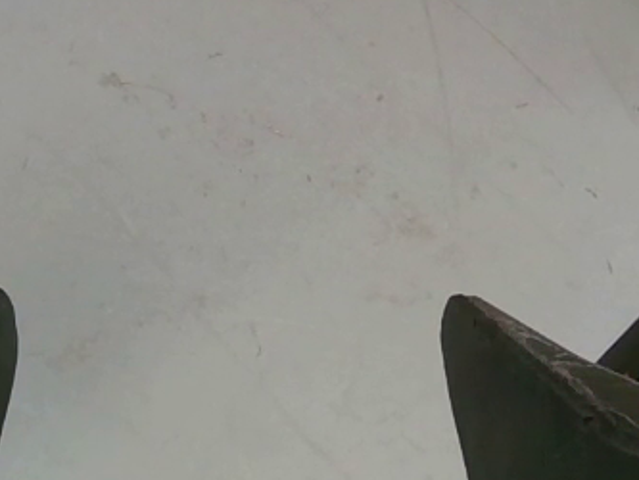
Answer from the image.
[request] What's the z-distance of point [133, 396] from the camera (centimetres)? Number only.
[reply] 37.2
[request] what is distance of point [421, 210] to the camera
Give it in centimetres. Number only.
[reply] 42.3
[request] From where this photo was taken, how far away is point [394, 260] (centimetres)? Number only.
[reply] 41.2
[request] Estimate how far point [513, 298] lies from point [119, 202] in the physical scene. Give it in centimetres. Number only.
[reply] 19.8
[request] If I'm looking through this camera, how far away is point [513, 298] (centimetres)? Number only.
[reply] 41.5
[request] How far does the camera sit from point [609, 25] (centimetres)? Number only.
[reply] 47.5
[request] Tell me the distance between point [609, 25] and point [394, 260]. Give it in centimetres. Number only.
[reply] 19.0
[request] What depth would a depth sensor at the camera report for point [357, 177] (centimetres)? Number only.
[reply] 42.3
